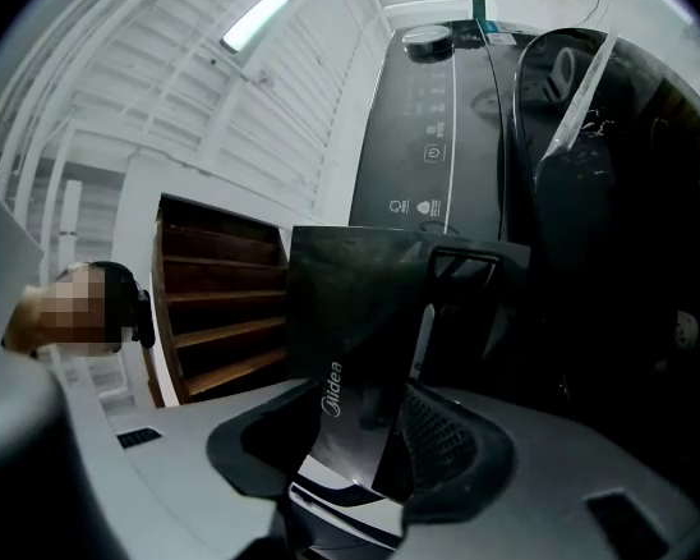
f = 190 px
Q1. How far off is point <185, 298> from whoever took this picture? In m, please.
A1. 1.048m.

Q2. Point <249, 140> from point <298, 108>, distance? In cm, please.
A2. 107.4cm.

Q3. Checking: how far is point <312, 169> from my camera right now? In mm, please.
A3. 2723mm.

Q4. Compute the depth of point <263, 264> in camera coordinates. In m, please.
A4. 1.951m.

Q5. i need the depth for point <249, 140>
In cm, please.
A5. 172.8cm.

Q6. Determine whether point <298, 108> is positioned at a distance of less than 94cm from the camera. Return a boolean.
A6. False

